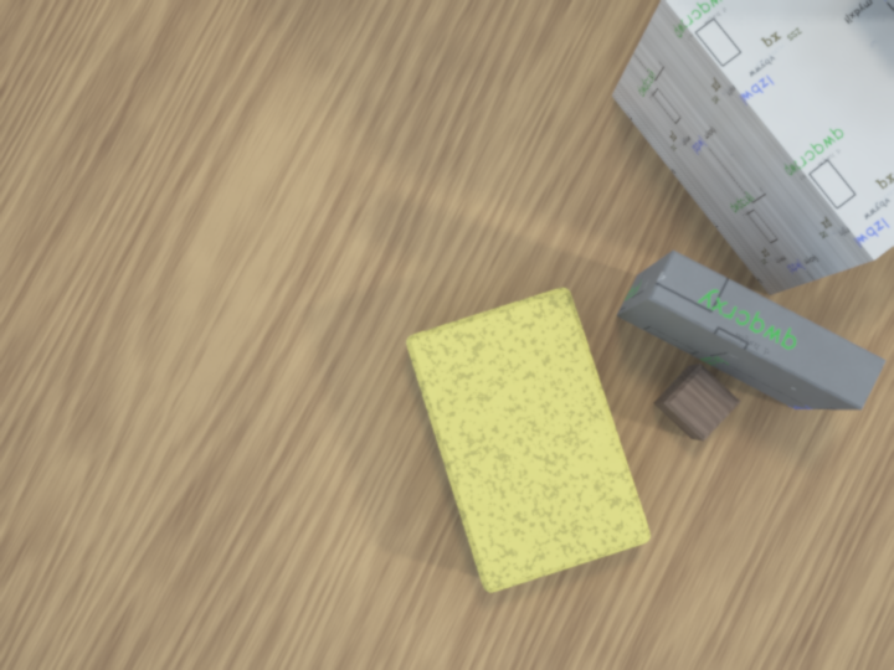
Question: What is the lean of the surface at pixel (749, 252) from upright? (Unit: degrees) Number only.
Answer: 0

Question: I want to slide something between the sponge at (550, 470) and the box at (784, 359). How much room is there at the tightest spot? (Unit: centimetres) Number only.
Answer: 1.7

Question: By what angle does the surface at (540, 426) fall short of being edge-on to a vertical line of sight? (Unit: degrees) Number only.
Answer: 90

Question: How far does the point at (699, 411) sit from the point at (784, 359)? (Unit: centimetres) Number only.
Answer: 4.5

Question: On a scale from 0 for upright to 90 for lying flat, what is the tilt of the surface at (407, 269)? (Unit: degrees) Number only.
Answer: 90

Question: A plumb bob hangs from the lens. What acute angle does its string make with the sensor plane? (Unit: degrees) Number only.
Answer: 86

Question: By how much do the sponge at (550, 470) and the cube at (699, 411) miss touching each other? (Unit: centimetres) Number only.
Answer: 2.0

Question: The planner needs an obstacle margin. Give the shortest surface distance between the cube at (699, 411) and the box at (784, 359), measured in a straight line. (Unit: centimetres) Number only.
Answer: 0.4

